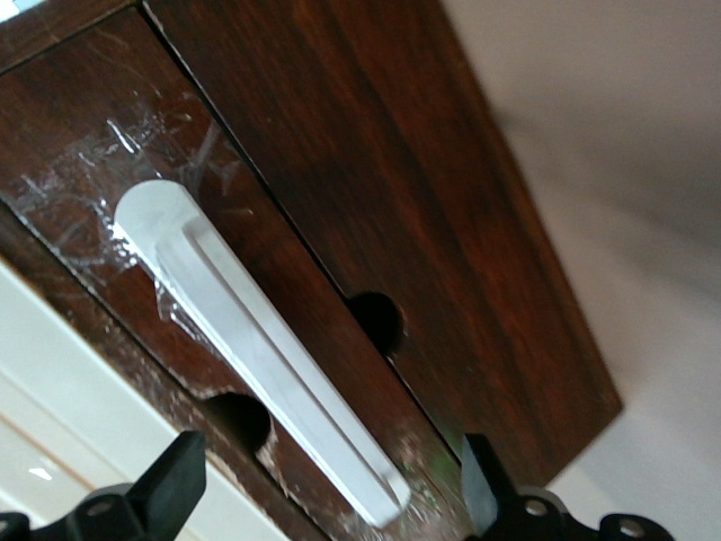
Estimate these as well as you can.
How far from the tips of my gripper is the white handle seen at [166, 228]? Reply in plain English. Straight-line range from the fingertips to the white handle seen at [166, 228]: 98 mm.
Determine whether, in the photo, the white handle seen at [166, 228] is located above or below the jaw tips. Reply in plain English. The white handle seen at [166, 228] appears above the jaw tips in the photo.
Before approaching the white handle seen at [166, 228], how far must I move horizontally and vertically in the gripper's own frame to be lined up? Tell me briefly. You'd move 66 mm left and 69 mm up.
